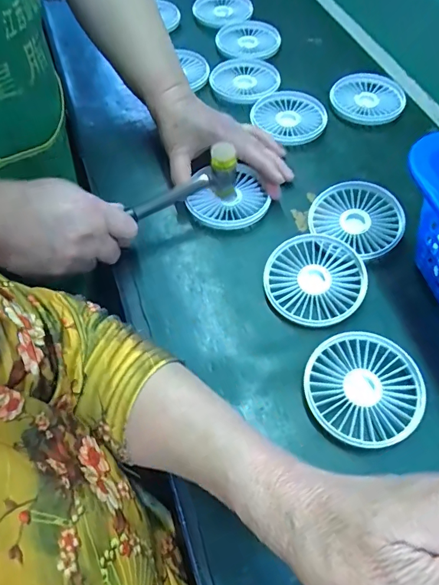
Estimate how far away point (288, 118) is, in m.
0.523
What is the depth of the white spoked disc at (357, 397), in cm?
33.9
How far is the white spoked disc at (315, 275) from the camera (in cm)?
39.5
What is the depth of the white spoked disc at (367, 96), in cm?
54.7
